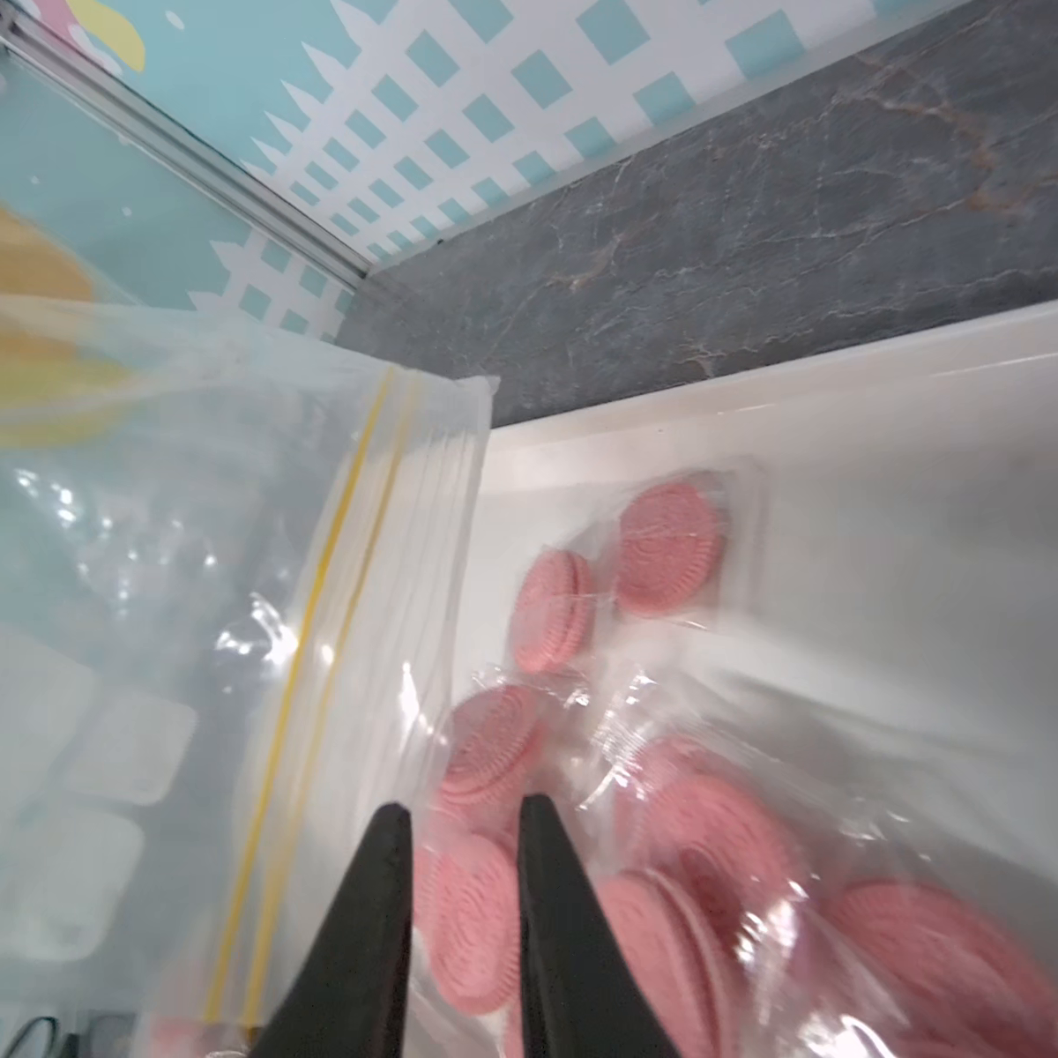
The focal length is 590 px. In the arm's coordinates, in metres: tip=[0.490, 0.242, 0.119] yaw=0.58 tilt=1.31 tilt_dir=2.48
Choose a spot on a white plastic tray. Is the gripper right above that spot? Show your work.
White plastic tray: at (1031, 597)
Where the gripper would land: (697, 900)
Error right in the picture: about 0.076 m
Error up in the picture: about 0.047 m
Picture right, in the arm's axes = (cos(yaw), sin(yaw)) = (cos(0.58), sin(0.58)) = (0.836, 0.548)
Picture up, in the arm's axes = (-sin(yaw), cos(yaw)) = (-0.548, 0.836)
Move = error right * picture right + error up * picture up = 0.076 * (0.836, 0.548) + 0.047 * (-0.548, 0.836) = (0.038, 0.081) m
New position = tip + move = (0.490, 0.242) + (0.038, 0.081) = (0.528, 0.323) m
Distance to move = sqrt(0.038^2 + 0.081^2) = 0.089 m
Lined up (within 0.02 m)? 0.089 >= 0.02, so no
